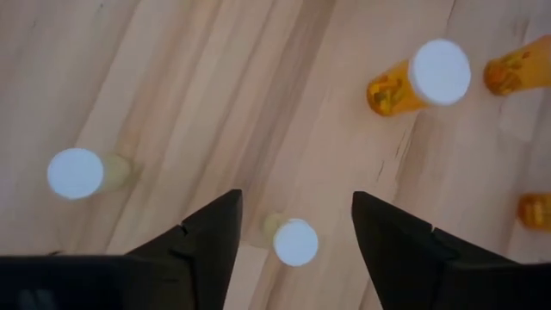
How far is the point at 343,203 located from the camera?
0.788ft

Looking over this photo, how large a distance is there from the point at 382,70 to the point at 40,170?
28.4 cm

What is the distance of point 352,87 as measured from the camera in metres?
0.25

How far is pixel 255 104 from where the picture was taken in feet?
0.75

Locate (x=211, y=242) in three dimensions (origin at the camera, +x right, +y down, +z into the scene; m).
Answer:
(-0.017, 0.021, 0.071)

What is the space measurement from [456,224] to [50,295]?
1.011ft

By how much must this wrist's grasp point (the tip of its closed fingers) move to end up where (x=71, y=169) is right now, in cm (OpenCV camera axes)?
(-11.6, -1.3, 3.2)

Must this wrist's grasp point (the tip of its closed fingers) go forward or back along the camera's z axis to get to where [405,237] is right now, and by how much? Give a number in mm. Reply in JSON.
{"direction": "back", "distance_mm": 39}

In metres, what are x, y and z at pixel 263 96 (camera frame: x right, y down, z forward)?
(-0.012, -0.050, 0.229)

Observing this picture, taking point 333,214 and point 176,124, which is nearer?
point 176,124

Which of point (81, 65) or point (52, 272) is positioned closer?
point (52, 272)

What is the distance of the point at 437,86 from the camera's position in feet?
0.62

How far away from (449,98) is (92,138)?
25.3 cm

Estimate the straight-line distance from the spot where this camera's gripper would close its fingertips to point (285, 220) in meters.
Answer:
0.12

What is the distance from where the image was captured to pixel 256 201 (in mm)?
224

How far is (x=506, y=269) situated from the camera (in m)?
0.04

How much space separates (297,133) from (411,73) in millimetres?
94

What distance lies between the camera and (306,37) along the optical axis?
0.787 feet

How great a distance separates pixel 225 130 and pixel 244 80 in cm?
4.4

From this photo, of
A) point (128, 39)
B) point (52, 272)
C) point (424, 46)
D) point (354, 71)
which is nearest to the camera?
point (52, 272)

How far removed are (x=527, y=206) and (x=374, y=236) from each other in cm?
28.6

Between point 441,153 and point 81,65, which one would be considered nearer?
point 81,65

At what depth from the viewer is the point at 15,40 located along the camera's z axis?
19.3cm

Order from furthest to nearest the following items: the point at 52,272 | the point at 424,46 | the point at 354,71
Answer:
the point at 354,71, the point at 424,46, the point at 52,272

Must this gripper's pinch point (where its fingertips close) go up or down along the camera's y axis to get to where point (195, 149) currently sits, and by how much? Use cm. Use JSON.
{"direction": "up", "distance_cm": 2.6}

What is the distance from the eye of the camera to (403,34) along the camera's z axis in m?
0.26

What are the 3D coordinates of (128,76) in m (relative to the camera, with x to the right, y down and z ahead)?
(-0.111, -0.061, 0.208)
